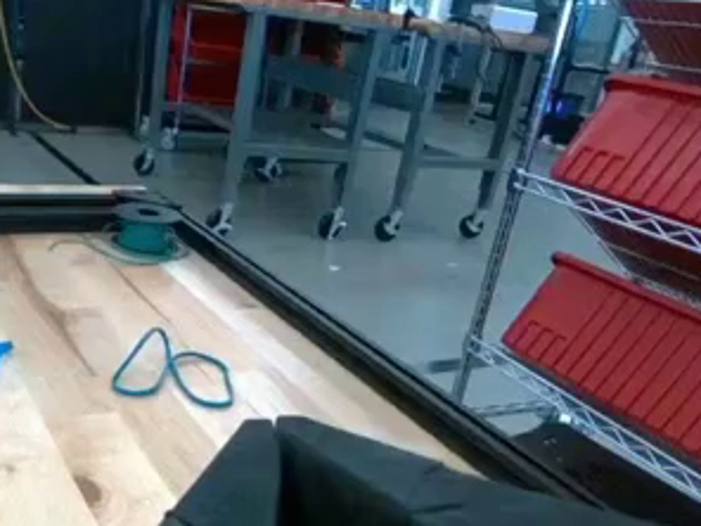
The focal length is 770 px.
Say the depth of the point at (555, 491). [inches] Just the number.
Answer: 17.2
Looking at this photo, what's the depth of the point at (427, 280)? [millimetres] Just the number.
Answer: 3239
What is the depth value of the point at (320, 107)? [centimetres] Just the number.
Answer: 429.1
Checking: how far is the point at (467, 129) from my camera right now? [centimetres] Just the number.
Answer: 463.6
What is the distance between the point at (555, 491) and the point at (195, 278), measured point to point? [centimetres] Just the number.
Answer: 36.5
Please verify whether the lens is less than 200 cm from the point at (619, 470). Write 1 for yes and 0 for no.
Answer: 1
